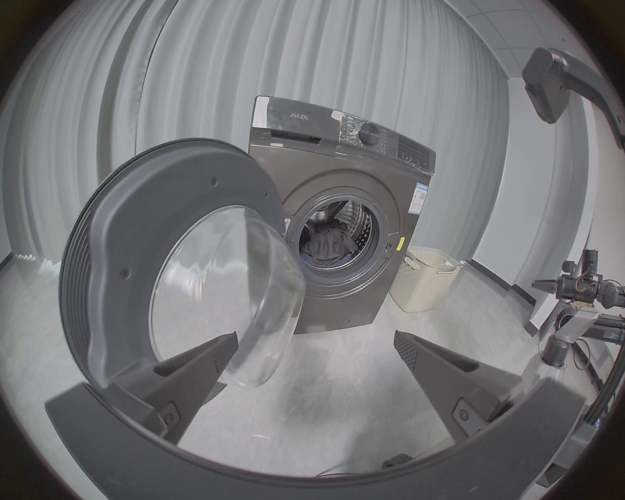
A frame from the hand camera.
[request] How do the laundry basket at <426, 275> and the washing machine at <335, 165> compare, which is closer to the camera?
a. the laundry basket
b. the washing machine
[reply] b. the washing machine
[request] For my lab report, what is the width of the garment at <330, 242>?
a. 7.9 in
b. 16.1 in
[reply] a. 7.9 in
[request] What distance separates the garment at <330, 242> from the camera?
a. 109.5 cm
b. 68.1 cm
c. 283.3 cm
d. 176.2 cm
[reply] b. 68.1 cm
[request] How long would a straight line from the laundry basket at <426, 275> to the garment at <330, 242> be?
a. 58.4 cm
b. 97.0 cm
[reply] a. 58.4 cm
